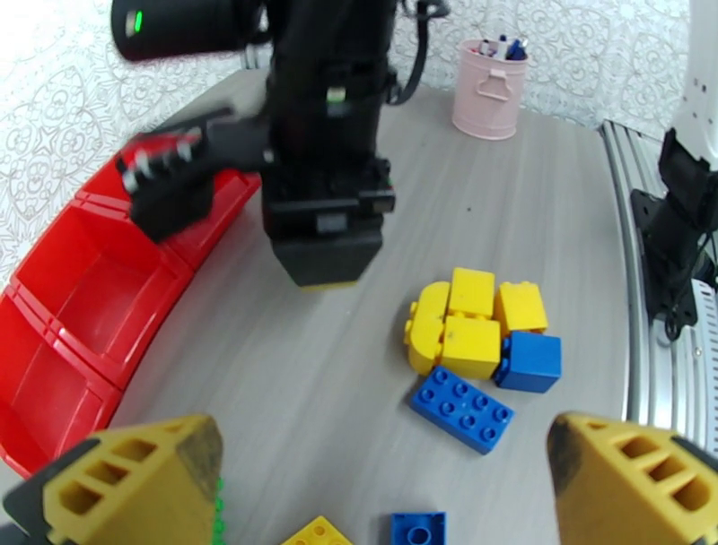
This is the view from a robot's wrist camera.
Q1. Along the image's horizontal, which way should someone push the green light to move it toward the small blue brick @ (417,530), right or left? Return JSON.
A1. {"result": "right"}

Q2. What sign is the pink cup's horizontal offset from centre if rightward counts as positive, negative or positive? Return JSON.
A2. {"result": "positive"}

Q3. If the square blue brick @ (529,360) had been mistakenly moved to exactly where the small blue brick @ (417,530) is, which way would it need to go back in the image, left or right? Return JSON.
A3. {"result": "right"}

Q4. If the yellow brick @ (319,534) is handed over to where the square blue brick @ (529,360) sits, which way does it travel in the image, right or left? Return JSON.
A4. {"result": "right"}

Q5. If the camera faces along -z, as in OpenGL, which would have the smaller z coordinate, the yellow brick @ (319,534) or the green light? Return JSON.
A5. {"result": "the yellow brick"}

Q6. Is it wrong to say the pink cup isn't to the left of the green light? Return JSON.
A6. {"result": "no"}

